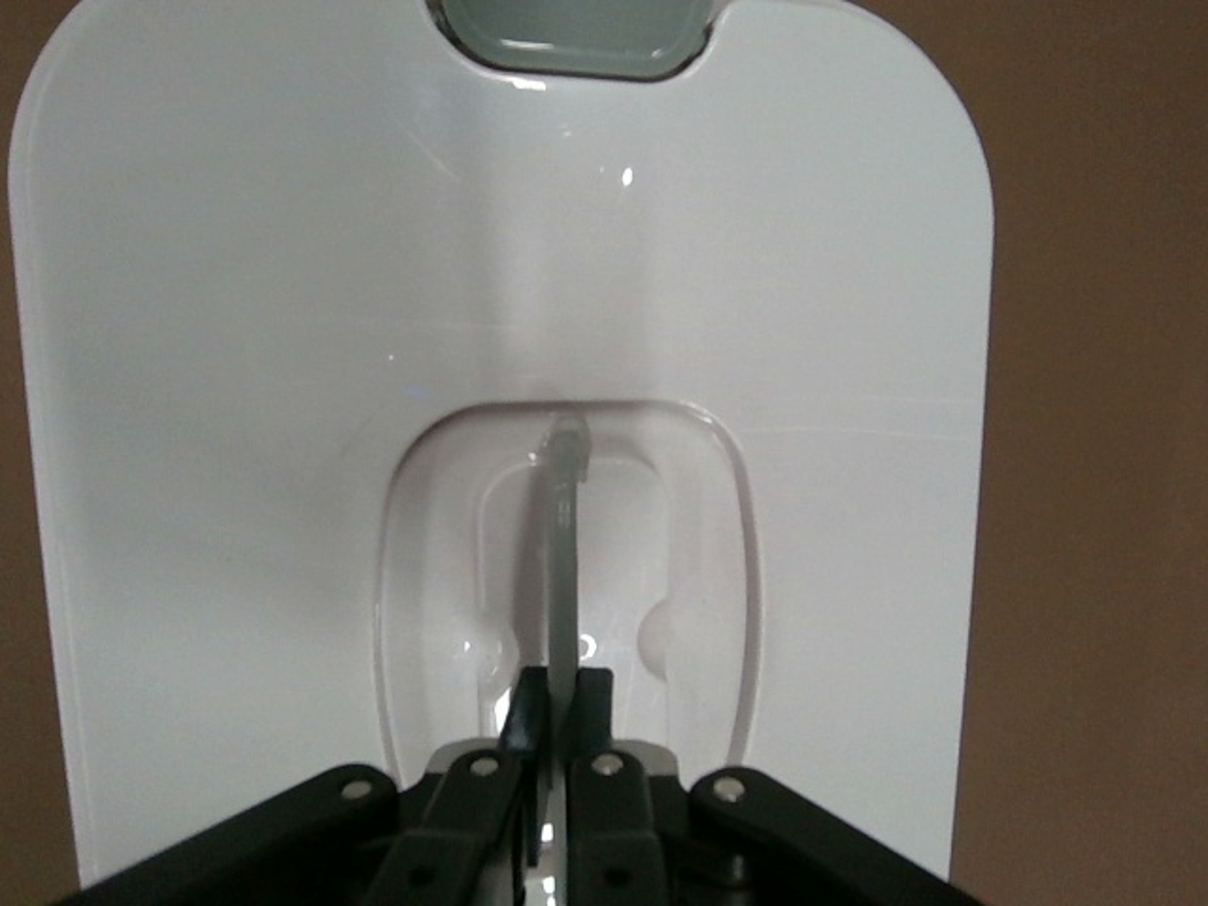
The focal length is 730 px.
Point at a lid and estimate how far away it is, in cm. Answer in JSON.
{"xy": [248, 378], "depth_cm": 18.3}
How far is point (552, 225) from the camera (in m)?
0.189
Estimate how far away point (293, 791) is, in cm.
11.1
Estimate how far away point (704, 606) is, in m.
0.217
